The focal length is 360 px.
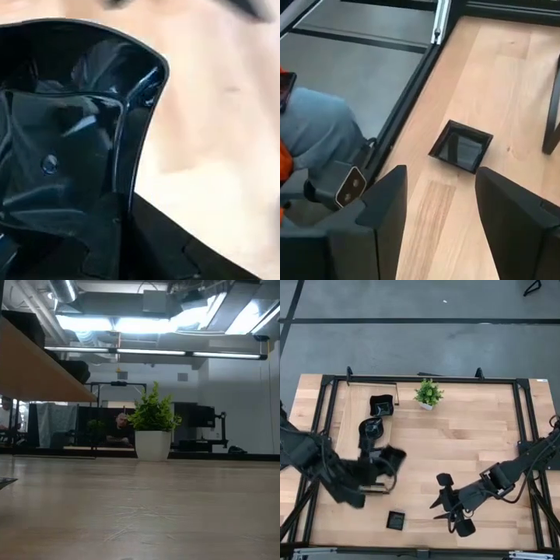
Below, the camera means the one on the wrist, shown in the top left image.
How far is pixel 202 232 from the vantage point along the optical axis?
38.8 centimetres

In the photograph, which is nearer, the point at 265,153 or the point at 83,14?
the point at 265,153

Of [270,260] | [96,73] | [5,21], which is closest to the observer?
[96,73]

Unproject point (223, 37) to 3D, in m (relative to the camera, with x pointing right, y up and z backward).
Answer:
(0.105, 0.132, -0.482)

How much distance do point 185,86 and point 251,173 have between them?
0.135m

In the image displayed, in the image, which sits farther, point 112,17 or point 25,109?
point 112,17

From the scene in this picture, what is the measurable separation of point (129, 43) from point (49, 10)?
20.35 inches

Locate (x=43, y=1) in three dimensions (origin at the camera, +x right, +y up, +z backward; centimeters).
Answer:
(-16.6, 23.5, -58.9)

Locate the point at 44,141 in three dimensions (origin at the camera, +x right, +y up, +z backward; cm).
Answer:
(-3.8, -0.1, -13.5)

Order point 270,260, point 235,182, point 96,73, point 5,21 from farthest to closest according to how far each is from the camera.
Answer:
point 5,21 > point 235,182 > point 270,260 > point 96,73

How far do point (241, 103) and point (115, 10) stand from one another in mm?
242

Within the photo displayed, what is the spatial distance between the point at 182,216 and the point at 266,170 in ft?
0.333

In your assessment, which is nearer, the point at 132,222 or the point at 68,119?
the point at 132,222

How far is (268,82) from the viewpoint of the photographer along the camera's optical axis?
1.457ft

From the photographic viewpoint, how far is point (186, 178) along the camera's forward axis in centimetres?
41.5

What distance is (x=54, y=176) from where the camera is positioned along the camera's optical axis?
133mm

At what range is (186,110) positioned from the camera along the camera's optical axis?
0.450m

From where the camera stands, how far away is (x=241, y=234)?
1.248 feet

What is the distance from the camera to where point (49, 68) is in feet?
0.431

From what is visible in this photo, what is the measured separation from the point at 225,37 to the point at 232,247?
0.264 m

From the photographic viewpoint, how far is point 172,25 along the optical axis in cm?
50.7

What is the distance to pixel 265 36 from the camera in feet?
1.543
